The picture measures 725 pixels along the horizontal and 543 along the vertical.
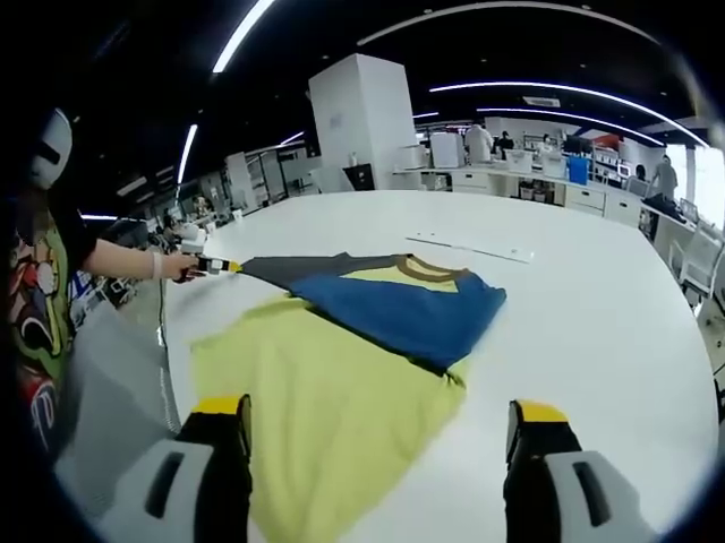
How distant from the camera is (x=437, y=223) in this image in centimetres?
64.5

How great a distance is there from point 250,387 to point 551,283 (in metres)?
0.472

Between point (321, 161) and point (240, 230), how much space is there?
2.599 m

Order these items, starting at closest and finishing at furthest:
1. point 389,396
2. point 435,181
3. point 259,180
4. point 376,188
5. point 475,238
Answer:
point 389,396, point 475,238, point 376,188, point 435,181, point 259,180

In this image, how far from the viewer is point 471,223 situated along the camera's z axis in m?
0.618

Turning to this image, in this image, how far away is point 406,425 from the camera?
0.181 m

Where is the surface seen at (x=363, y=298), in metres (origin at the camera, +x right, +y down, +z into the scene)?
(-0.019, 0.015, 0.359)

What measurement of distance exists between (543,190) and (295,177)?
5.658 meters

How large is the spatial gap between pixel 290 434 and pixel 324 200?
4.417 ft

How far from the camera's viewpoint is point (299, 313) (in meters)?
0.358

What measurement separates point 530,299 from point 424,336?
0.182 meters

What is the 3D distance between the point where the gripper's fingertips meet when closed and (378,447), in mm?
88

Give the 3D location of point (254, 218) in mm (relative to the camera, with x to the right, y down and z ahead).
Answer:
(-766, -438, 1326)

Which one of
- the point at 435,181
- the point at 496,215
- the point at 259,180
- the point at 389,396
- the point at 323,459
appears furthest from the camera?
the point at 259,180

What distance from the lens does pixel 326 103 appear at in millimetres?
2506

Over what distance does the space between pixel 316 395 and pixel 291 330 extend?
0.127 meters

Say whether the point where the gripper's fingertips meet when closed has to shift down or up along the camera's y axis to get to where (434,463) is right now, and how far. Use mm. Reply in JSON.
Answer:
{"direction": "down", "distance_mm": 85}

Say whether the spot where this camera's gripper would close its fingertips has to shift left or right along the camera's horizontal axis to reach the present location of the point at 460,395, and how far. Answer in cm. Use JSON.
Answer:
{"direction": "right", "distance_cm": 6.9}

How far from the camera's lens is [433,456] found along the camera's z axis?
0.155m

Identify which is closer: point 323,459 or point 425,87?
point 323,459

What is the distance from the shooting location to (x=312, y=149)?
129.64 inches

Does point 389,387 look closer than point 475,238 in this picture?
Yes

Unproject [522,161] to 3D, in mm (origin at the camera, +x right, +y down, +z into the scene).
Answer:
(1378, -1190, 1691)

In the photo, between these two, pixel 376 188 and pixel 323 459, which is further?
pixel 376 188

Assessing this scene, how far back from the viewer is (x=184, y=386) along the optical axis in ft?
0.784

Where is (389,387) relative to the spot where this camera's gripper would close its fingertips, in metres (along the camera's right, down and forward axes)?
(0.002, 0.043, 0.094)

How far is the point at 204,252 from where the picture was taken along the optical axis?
87.8cm
